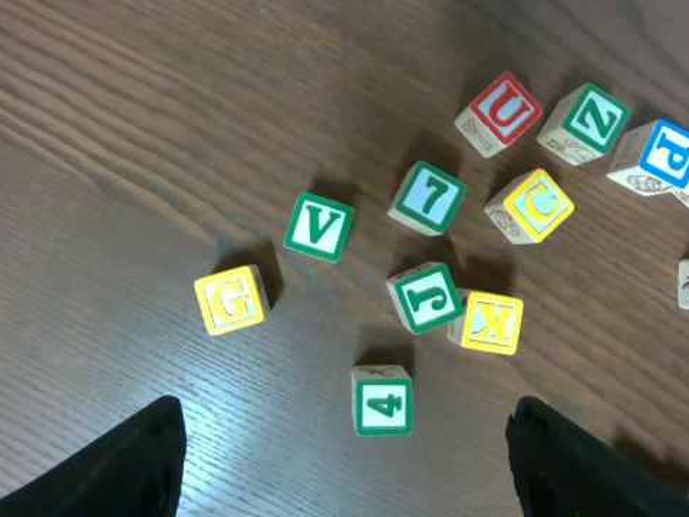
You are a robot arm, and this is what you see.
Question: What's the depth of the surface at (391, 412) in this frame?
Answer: The range from the camera to the surface at (391, 412) is 24.5 centimetres.

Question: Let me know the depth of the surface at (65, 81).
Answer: In camera coordinates, the surface at (65, 81) has a depth of 26.6 centimetres.

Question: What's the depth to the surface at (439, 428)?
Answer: The estimated depth of the surface at (439, 428) from the camera is 27.7 centimetres.

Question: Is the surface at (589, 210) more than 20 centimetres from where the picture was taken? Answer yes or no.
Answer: Yes

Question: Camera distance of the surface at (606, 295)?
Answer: The surface at (606, 295) appears at a camera distance of 28.2 centimetres.

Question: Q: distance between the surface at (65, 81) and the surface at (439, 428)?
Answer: Taking depth into account, the surface at (65, 81) and the surface at (439, 428) are 29.8 centimetres apart.

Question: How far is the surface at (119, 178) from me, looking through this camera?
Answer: The surface at (119, 178) sits 26.7 centimetres from the camera.

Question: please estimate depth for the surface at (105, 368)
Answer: Along the camera's viewing axis, the surface at (105, 368) is 26.7 centimetres out.

